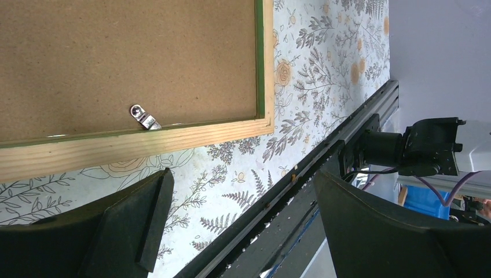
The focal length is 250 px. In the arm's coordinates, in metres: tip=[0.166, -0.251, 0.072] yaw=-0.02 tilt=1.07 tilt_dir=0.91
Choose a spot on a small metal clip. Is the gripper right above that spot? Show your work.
Small metal clip: pixel (140, 115)
Where the gripper would land: (182, 160)
Gap right in the picture ≈ -0.036 m
Gap up in the picture ≈ 0.033 m
Picture right, in the arm's axes = (cos(yaw), sin(yaw)) = (cos(-0.02), sin(-0.02)) = (1.000, -0.020)
Picture up, in the arm's axes = (-sin(yaw), cos(yaw)) = (0.020, 1.000)
Move = gap right × picture right + gap up × picture up = -0.036 × (1.000, -0.020) + 0.033 × (0.020, 1.000) = (-0.035, 0.034) m
Target = tip + move = (0.166, -0.251) + (-0.035, 0.034) = (0.131, -0.217) m
Length of the move = √((-0.035)² + 0.034²) = 0.049 m
Lined up (within 0.02 m)? 0.049 ≥ 0.02, so no
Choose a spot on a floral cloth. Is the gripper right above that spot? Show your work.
Floral cloth: pixel (331, 33)
Where the gripper would land: (182, 160)
Gap right in the picture ≈ 0.248 m
Gap up in the picture ≈ 0.156 m
Picture right, in the arm's axes = (cos(yaw), sin(yaw)) = (cos(-0.02), sin(-0.02)) = (1.000, -0.020)
Picture up, in the arm's axes = (-sin(yaw), cos(yaw)) = (0.020, 1.000)
Move = gap right × picture right + gap up × picture up = 0.248 × (1.000, -0.020) + 0.156 × (0.020, 1.000) = (0.251, 0.151) m
Target = tip + move = (0.166, -0.251) + (0.251, 0.151) = (0.417, -0.100) m
Length of the move = √(0.251² + 0.151²) = 0.293 m
Lined up (within 0.02 m)? 0.293 ≥ 0.02, so no
